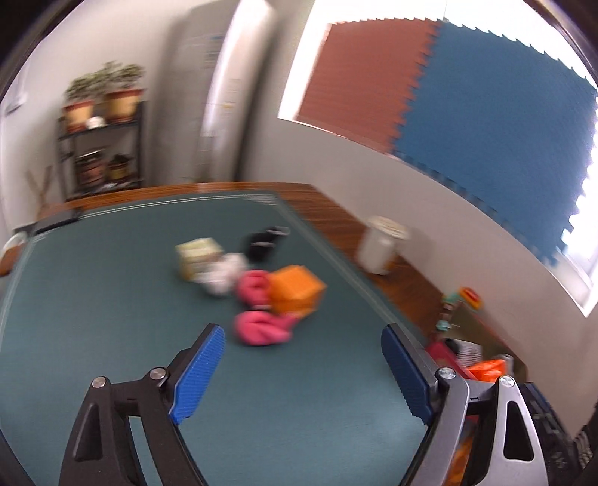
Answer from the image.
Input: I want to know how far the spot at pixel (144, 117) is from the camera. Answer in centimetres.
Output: 104.0 centimetres
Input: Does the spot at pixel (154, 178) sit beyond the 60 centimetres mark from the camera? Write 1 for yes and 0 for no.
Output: 1
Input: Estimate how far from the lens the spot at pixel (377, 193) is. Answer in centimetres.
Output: 63.5 centimetres
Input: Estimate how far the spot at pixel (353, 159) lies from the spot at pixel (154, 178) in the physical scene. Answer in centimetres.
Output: 133.0 centimetres
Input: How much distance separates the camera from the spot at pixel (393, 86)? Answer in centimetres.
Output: 52.1 centimetres
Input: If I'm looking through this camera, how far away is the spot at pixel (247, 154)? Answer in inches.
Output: 52.9 inches
